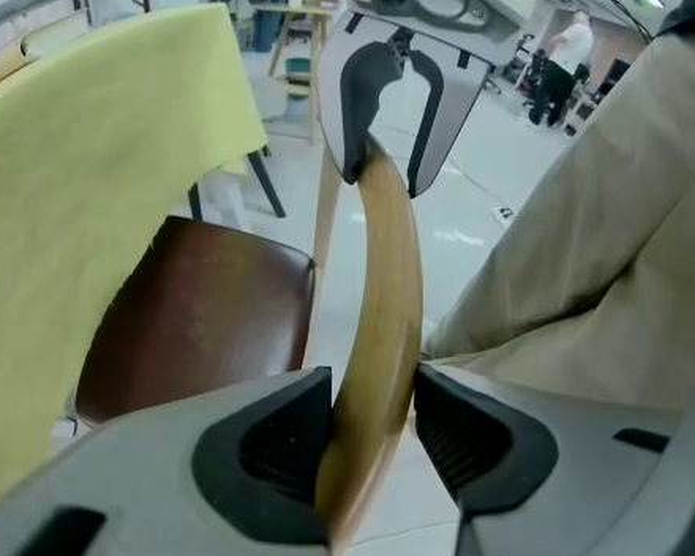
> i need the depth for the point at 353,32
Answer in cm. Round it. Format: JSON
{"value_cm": 10}
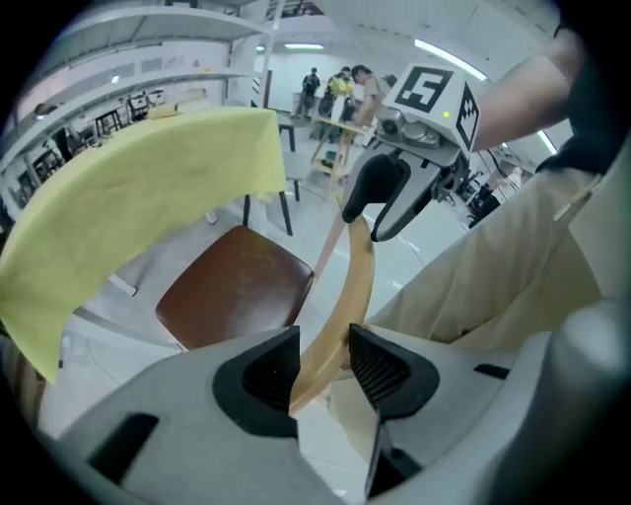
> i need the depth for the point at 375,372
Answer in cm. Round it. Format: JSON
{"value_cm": 8}
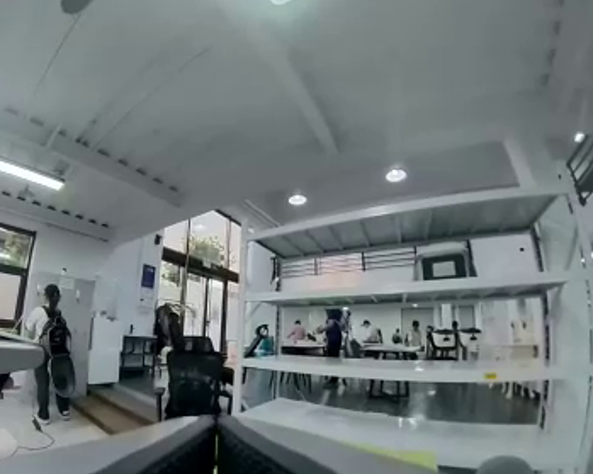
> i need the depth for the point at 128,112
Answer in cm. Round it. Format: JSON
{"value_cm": 185}
